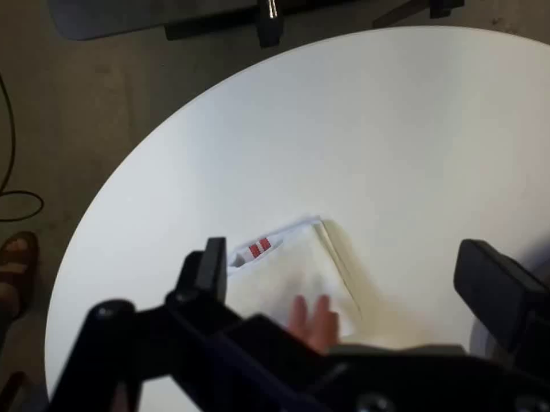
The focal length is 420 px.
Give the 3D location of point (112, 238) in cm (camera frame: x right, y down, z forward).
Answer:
(-20.0, 4.0, 50.9)

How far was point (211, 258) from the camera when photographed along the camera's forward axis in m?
0.139

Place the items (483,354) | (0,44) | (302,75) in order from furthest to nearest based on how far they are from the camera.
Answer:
1. (0,44)
2. (483,354)
3. (302,75)

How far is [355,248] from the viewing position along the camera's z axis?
51.8 cm

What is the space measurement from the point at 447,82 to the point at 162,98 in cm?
104.6

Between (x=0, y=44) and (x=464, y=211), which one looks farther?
(x=0, y=44)

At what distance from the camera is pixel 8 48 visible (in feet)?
4.187

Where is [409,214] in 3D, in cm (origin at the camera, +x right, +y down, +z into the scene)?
(16.1, 1.1, 50.8)

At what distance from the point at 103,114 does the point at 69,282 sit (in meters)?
0.949

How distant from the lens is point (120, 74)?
1.308 metres

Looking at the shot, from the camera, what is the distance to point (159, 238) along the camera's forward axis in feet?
1.663

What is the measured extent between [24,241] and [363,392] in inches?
63.16

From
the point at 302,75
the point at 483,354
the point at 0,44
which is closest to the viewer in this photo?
the point at 302,75

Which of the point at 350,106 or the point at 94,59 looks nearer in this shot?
the point at 350,106

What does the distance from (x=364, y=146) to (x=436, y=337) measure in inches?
10.91

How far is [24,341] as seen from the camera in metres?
1.556

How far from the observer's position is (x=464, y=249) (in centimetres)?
15.9

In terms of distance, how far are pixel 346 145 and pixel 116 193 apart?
0.905ft

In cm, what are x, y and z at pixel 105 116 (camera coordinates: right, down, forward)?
(-54.8, -28.9, 134.0)

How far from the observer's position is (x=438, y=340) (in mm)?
562

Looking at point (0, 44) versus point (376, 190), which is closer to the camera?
point (376, 190)

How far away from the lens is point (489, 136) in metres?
0.485

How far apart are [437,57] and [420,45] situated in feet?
0.076
